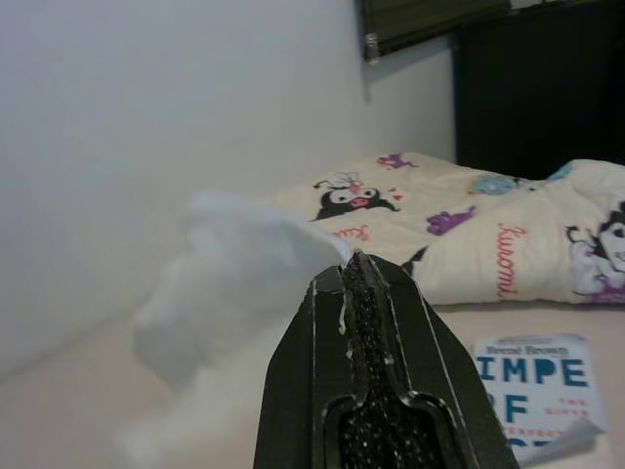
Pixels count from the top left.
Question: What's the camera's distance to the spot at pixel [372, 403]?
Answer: 6.2 cm

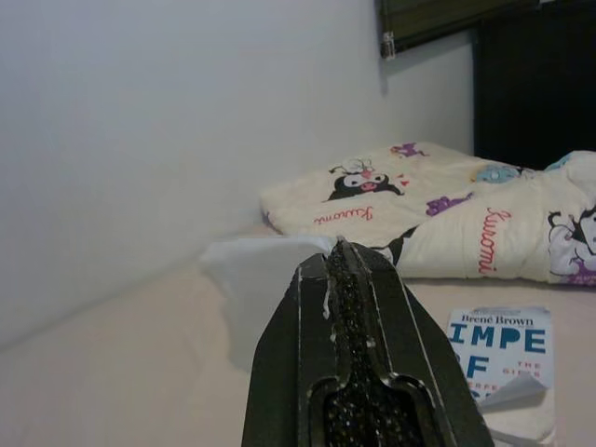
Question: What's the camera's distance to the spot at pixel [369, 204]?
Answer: 94.2 cm

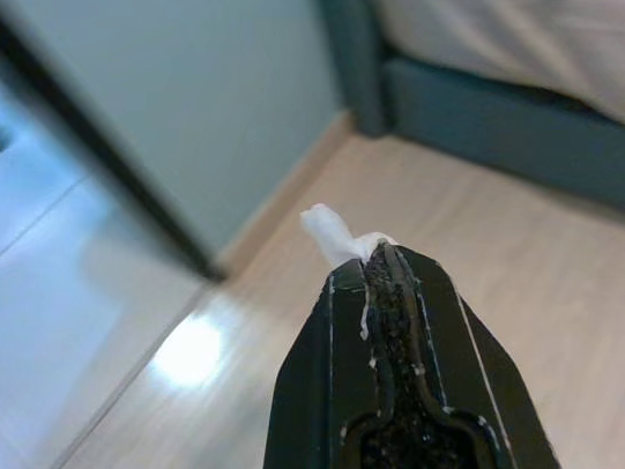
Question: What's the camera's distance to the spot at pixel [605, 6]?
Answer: 51.5 cm

